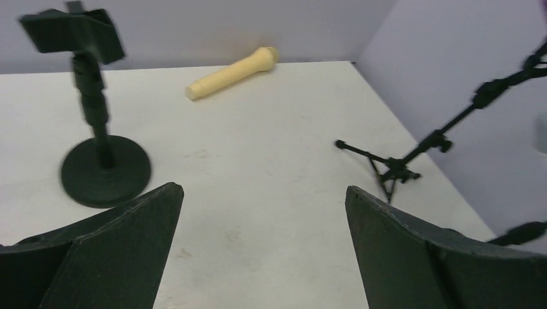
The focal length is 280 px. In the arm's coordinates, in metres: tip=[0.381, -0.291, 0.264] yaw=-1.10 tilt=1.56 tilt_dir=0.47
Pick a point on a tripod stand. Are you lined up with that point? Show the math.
Tripod stand: at (495, 87)
Where the gripper would land, going straight down: (195, 294)
Offset right in the image ~ 0.289 m
Offset up in the image ~ 0.203 m
Image right, in the arm's axes = (cos(yaw), sin(yaw)) = (cos(-1.10), sin(-1.10)) = (0.454, -0.891)
Image up, in the arm's axes = (-sin(yaw), cos(yaw)) = (0.891, 0.454)
Move = offset right * image right + offset up * image up = 0.289 * (0.454, -0.891) + 0.203 * (0.891, 0.454) = (0.312, -0.165) m
Goal = tip + move = (0.381, -0.291) + (0.312, -0.165) = (0.693, -0.456) m
Length of the move = sqrt(0.312**2 + (-0.165)**2) = 0.353 m
Lined up (within 0.02 m)? 0.353 >= 0.02, so no
